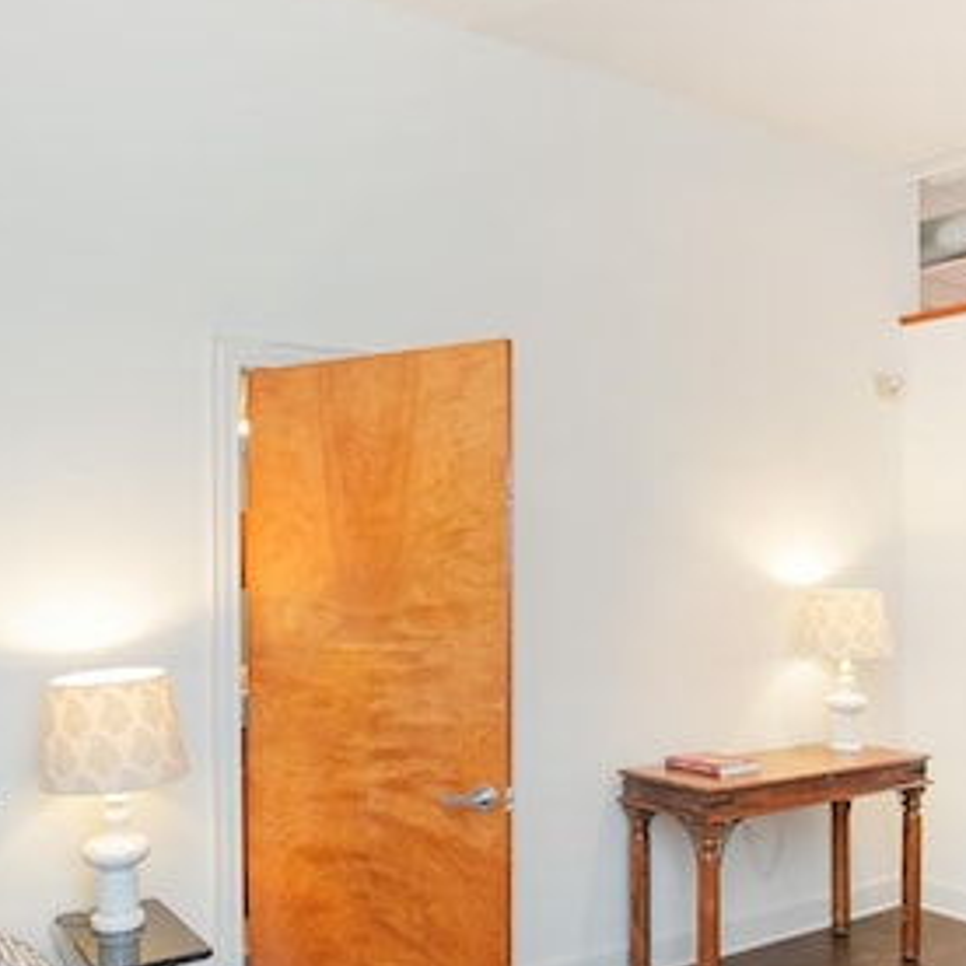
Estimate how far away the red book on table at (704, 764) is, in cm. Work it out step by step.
Edges: (662, 761), (758, 768)
Physical size ≈ 33.1 cm
Size in the image = √((758 - 662)² + (768 - 761)²) = 96 px
Focal length ≈ 1150 px
Depth = focal length · physical size / size in the image = 1150 · 33.1 / 96 = 396.5 cm
